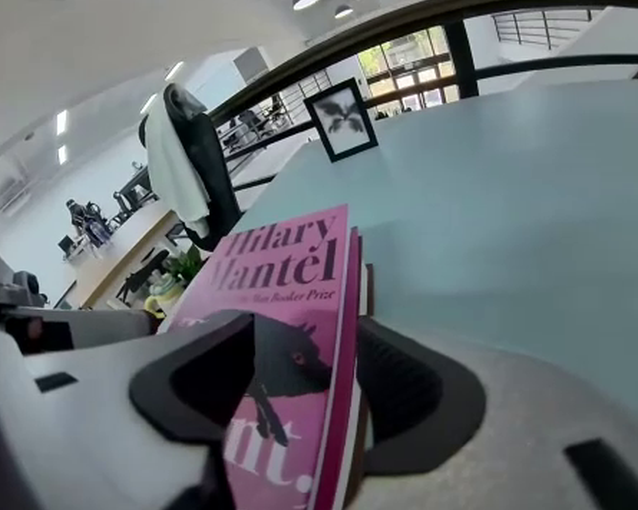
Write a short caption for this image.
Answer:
A gripper holds a pink Hilary Mantel book in a bright office.
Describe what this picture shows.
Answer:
A gripper with dark fingers is around a pink Hilary Mantel book beside a pale blue-green surface, with a framed picture, a chair draped with a light garment or cloth, and a cluttered desk in the background.
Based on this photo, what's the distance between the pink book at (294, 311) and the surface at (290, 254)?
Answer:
4.0 centimeters
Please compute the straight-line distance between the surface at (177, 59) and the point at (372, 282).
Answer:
398.8 centimeters
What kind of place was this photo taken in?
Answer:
It looks like a bright indoor office or workspace with white walls and ceiling lights.
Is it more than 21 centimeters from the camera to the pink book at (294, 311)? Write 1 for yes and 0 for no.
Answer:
0
